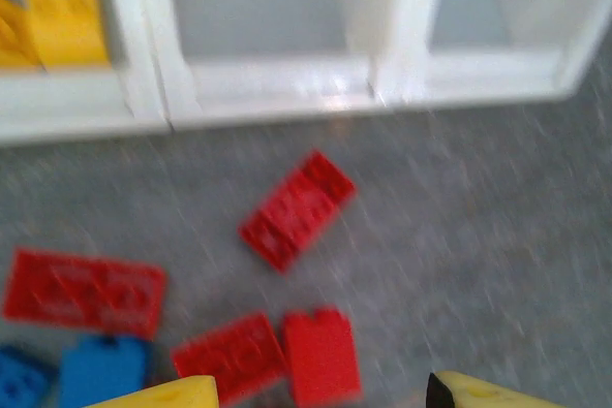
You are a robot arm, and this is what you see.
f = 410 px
Question: Move the red lego @ (110, 296), not the camera: which way, horizontally, gets it centred in the image? Answer in JSON.
Answer: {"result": "right"}

Question: which way vertically in the image should the gripper go to back away from the yellow-orange plastic brick @ (64, 21), down or up? Answer in JSON.
Answer: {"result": "down"}

Question: Should the yellow-orange plastic brick @ (64, 21) go left or right, in this view, to end up in line with the gripper? Answer in JSON.
Answer: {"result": "right"}

